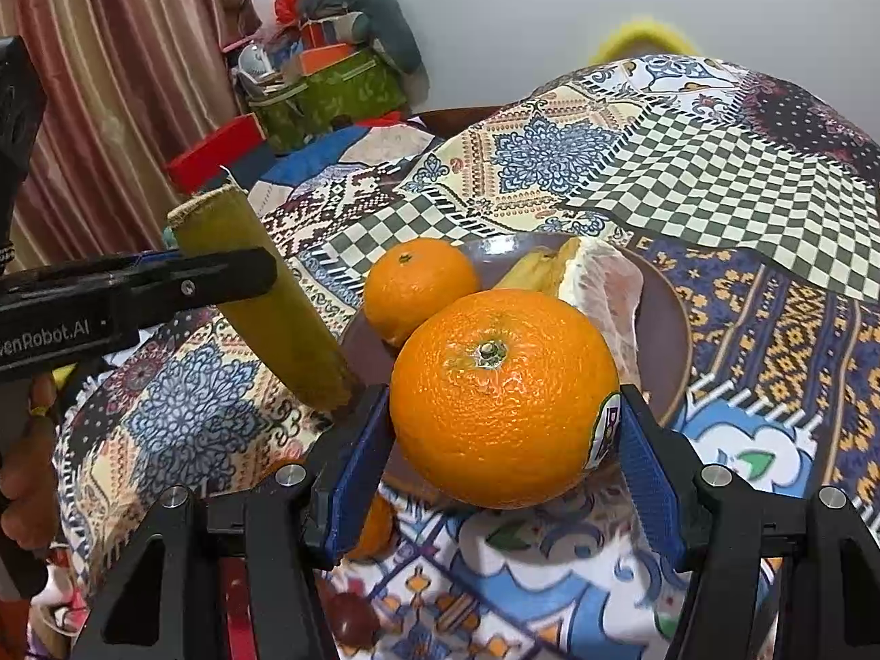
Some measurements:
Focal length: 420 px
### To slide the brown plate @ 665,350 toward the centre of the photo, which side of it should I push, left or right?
Right

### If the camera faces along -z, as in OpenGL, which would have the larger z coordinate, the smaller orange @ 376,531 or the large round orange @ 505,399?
The large round orange

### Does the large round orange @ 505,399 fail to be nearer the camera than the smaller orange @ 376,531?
No

